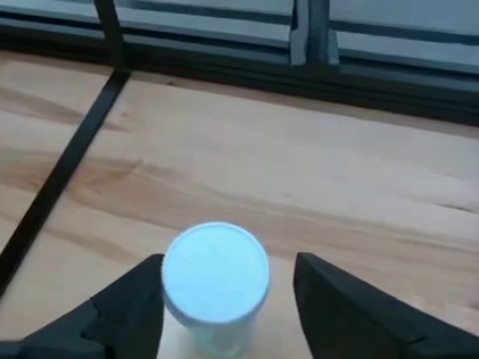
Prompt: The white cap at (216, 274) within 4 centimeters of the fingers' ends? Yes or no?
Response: yes

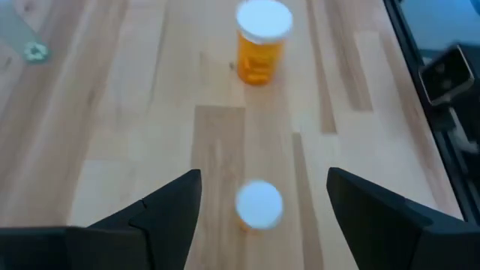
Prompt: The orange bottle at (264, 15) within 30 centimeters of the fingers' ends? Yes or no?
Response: yes

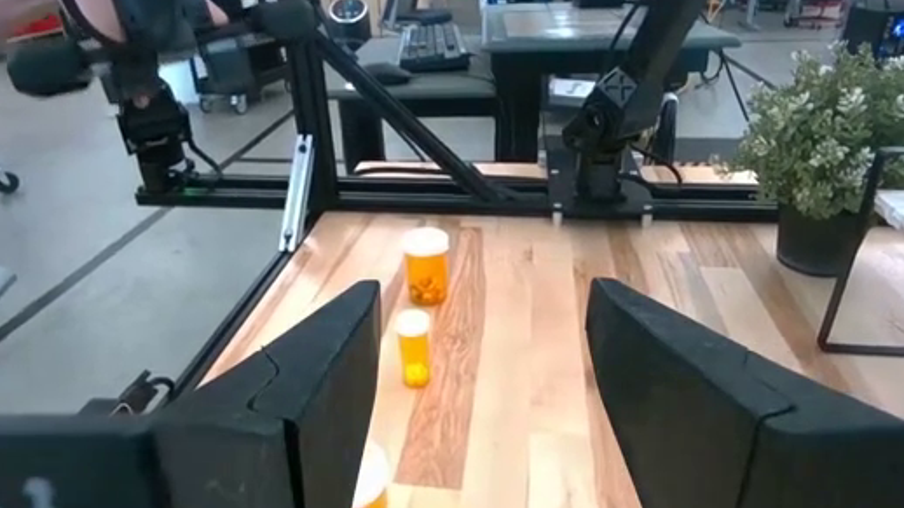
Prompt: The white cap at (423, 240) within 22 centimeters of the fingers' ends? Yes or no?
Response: no

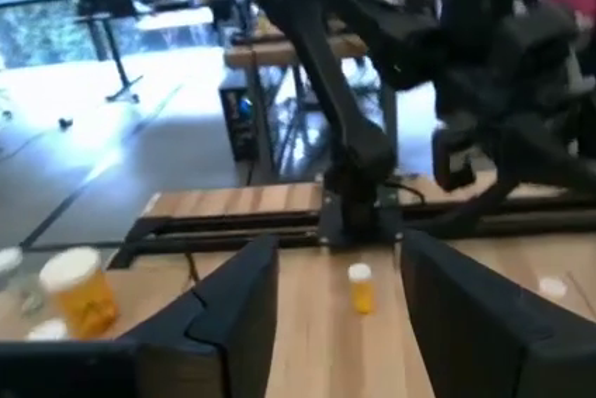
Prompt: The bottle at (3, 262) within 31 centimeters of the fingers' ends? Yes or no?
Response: no

